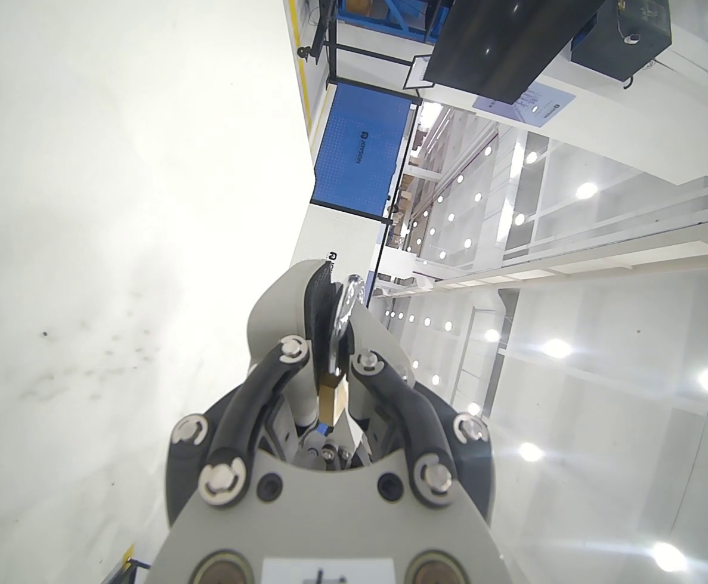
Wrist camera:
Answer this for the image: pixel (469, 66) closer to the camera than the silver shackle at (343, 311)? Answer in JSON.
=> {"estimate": false}
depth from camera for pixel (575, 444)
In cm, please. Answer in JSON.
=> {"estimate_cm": 380.1}
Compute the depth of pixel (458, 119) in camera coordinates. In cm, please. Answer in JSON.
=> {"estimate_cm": 543.8}
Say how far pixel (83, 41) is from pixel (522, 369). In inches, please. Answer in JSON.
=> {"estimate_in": 217.2}
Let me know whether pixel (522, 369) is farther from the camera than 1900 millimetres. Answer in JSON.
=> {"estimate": true}
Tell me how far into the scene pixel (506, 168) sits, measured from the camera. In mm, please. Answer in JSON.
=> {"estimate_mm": 4878}
